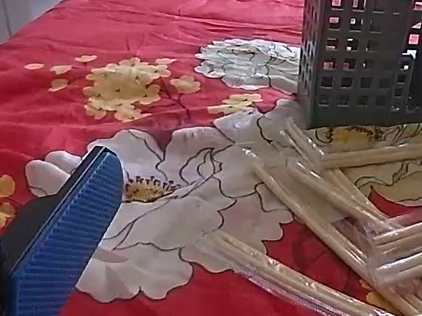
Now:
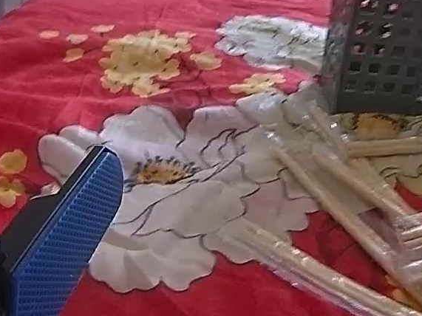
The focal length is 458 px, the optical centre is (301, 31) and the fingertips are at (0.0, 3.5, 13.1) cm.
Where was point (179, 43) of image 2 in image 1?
[160, 69]
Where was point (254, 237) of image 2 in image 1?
[230, 248]
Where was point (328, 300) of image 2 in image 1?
[301, 304]
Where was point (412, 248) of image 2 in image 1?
[384, 252]
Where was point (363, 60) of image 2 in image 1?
[335, 75]
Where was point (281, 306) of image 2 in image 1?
[255, 312]
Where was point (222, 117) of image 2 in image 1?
[200, 137]
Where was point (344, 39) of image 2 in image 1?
[315, 56]
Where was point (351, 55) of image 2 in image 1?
[322, 71]
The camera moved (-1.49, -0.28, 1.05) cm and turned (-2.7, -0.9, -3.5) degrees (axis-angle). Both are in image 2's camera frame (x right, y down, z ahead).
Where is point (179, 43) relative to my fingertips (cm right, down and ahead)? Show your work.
In image 1: (160, 69)
Lens distortion: too large to triangulate
Depth by eye ≈ 36.6 cm
Right of the camera ≈ -9.9 cm
Down from the camera ≈ 1.0 cm
Offset = (right, down, depth) - fingertips = (-9.9, 1.0, 36.6) - (0.0, 3.5, 13.1) = (-9.9, -2.5, 23.5) cm
Would the fingertips close on that exact spot? no
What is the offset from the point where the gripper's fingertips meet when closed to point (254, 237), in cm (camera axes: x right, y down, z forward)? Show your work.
In image 1: (230, 248)
Lens distortion: too large to triangulate
Depth by eye ≈ 19.5 cm
Right of the camera ≈ -2.1 cm
Down from the camera ≈ 9.5 cm
Offset = (right, down, depth) - fingertips = (-2.1, 9.5, 19.5) - (0.0, 3.5, 13.1) = (-2.1, 6.0, 6.4) cm
Would the fingertips close on that exact spot? no
